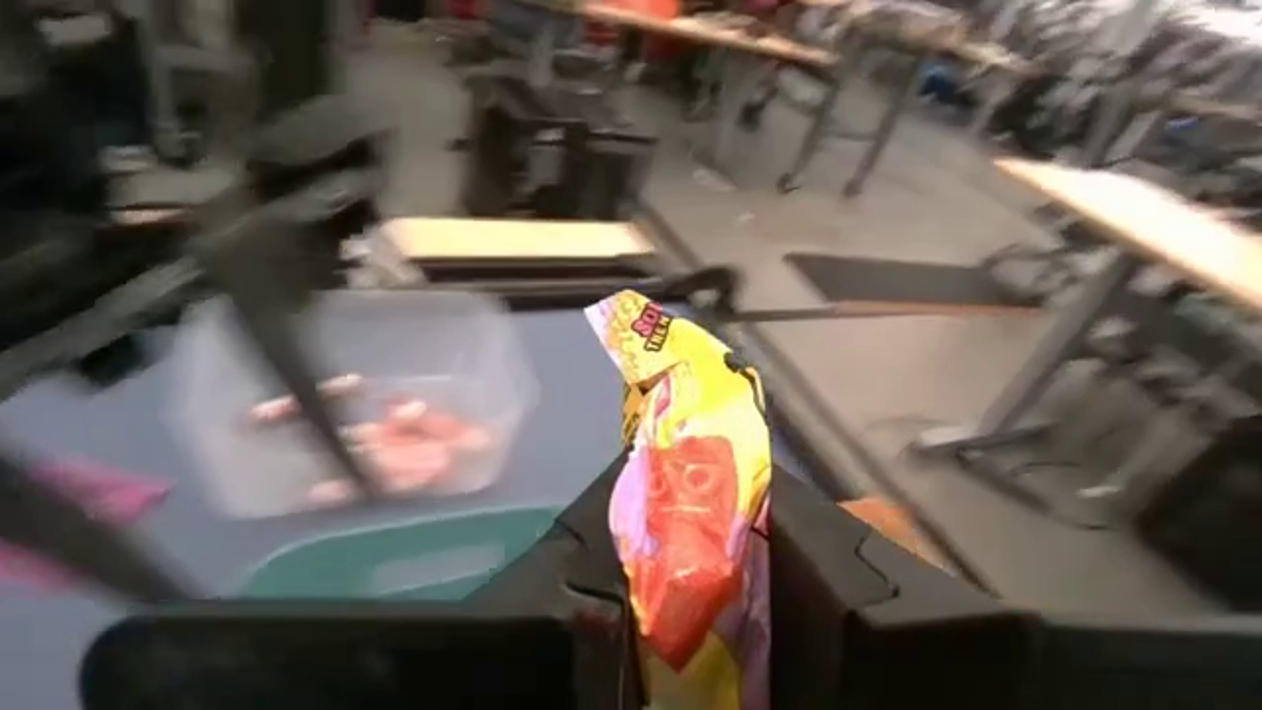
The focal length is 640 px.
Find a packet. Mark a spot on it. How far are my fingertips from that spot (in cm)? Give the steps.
Where the fingertips would meet: at (698, 467), depth: about 10.9 cm
Packet: at (695, 476), depth: about 8.3 cm
Ahead = object depth - fingertip depth = 8.3 - 10.9 = -2.6 cm
Right of the fingertips: about -0.3 cm
Down from the fingertips: about -0.3 cm
Distance = sqrt(ahead^2 + right^2 + down^2) = sqrt((-2.6)^2 + (-0.3)^2 + (-0.3)^2) = 2.6 cm
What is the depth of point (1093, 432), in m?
2.362
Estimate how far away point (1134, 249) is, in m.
1.497
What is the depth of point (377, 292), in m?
0.542
